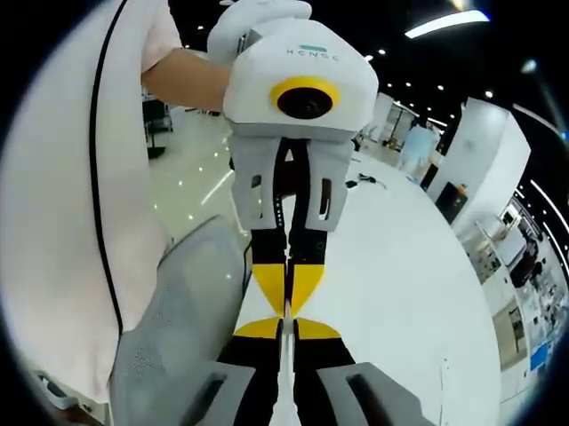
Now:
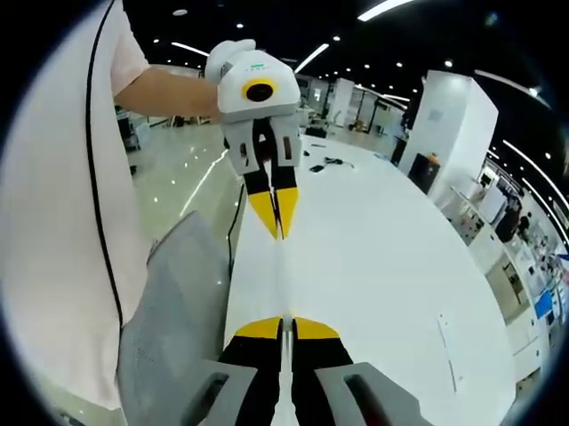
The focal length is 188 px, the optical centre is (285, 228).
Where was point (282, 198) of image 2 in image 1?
moved
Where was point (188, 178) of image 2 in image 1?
[216, 168]
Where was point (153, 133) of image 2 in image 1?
[187, 118]
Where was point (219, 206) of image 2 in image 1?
hidden
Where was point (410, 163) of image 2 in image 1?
[439, 191]
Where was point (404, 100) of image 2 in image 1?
[442, 125]
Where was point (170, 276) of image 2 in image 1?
[182, 283]
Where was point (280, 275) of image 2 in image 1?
hidden
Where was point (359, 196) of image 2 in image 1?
[388, 221]
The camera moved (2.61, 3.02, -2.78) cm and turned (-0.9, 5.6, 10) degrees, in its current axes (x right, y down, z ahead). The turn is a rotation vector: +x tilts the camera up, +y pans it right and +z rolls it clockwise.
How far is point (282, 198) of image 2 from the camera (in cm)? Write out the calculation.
Match in image 1: it moved, so can't triangulate
Estimated depth ≈ 17.3 cm
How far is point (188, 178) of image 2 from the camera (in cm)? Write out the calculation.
Match in image 1: (216, 168)
Lens distortion: too large to triangulate
Estimated depth ≈ 231.4 cm
